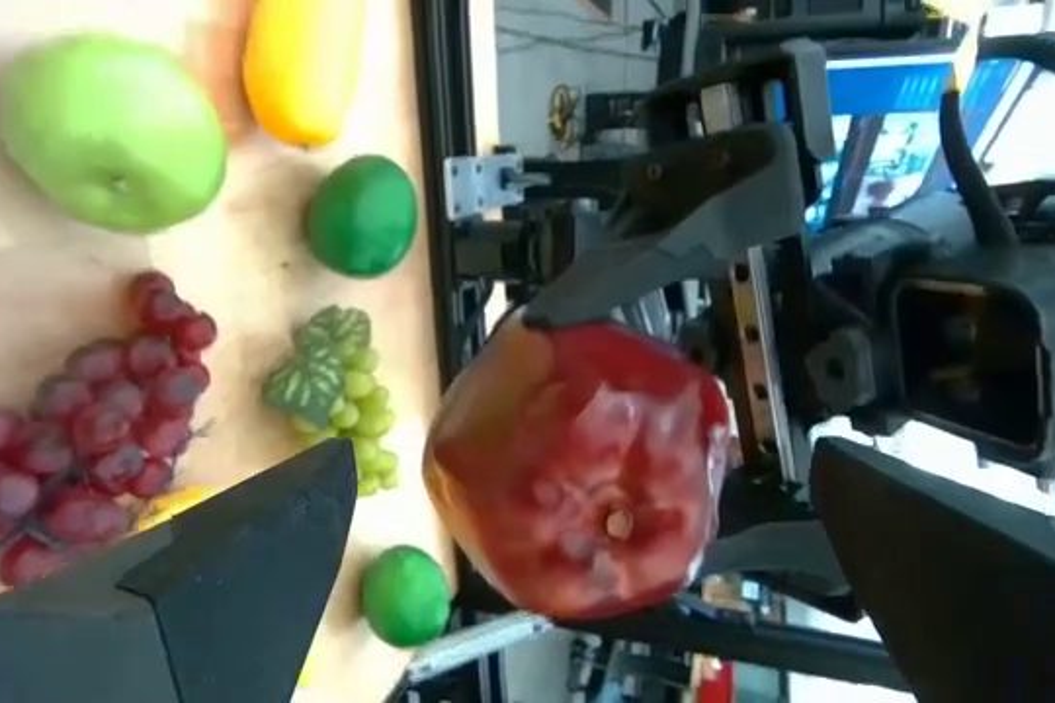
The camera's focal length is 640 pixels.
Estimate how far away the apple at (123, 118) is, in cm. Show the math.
Actual size ~ 6.8 cm
Opposite edges: (47, 195), (178, 64)
Apparent size = sqrt((178 - 47)**2 + (195 - 64)**2) = 185 px
Distance from the camera = focal length * actual size / apparent size = 640 * 6.8 / 185 = 23.5 cm
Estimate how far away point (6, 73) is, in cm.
23.5
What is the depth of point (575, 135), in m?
3.894
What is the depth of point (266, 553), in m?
0.077
